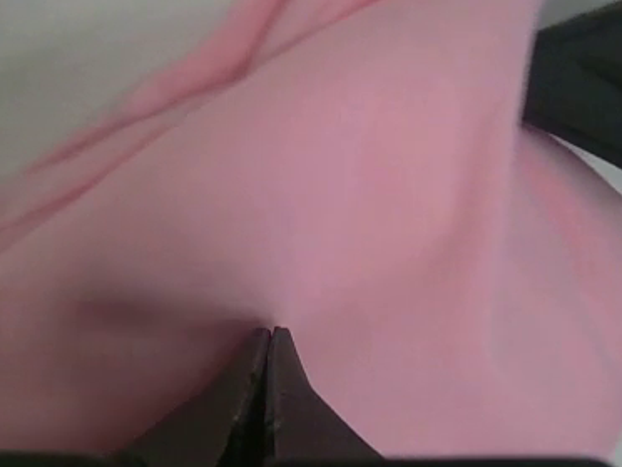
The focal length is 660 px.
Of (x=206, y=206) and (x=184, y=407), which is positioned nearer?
(x=184, y=407)

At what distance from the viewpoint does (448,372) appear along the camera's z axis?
0.206 meters

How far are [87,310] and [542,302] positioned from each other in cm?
15.6

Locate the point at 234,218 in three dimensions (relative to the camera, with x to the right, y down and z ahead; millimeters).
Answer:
(-18, -3, 153)

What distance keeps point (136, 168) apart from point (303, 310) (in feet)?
0.189

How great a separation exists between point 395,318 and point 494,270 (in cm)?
3.8

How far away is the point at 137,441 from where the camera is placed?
8.4 centimetres

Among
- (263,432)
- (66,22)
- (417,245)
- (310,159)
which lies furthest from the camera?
(417,245)

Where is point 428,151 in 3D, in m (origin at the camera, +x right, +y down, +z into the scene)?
(0.032, -0.022, 0.183)

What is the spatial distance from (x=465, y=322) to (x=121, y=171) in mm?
115

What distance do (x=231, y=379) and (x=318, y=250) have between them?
6.5 cm

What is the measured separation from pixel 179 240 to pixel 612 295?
0.182 m

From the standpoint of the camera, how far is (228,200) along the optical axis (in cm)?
15.1

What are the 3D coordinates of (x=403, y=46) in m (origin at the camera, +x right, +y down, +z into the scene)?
(0.024, -0.049, 0.175)

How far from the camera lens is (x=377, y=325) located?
0.611 ft

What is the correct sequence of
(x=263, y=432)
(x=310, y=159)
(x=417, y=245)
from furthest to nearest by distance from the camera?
1. (x=417, y=245)
2. (x=310, y=159)
3. (x=263, y=432)

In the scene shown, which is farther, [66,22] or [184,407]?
[66,22]

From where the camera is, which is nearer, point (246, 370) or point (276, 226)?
point (246, 370)

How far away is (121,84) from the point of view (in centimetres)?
14.9

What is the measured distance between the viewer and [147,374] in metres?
0.150

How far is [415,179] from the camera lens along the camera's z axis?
7.17 inches

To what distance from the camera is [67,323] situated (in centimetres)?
13.7

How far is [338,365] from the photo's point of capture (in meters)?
0.181
